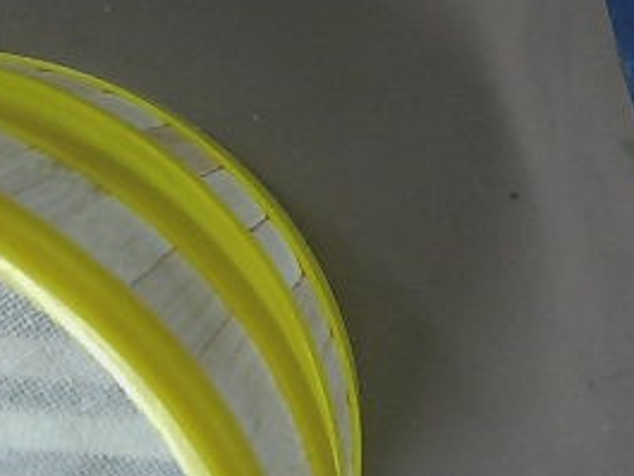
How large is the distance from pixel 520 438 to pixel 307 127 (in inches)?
4.21

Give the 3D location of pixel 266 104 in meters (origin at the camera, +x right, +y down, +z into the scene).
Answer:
(-0.014, -0.037, 0.310)

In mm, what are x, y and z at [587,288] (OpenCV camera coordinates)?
(76, 14, 307)

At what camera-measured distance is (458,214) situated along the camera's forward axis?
0.31 metres

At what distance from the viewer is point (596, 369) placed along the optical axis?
31.0cm

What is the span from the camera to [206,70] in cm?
31.1

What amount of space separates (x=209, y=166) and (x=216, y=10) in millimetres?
45

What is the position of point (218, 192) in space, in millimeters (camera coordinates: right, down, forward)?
(-25, -12, 286)

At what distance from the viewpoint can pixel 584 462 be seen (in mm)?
315

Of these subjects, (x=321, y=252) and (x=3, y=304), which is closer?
(x=3, y=304)

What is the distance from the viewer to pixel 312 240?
0.32 metres

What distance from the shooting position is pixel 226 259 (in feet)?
0.83

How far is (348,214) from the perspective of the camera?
312 millimetres

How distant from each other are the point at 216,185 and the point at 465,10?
82mm

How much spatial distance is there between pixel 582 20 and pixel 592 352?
9.3 cm

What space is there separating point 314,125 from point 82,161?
82 mm

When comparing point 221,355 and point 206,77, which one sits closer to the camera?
point 221,355

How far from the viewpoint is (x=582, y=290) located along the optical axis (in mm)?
307

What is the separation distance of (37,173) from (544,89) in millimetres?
140

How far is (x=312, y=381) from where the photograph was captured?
0.868ft
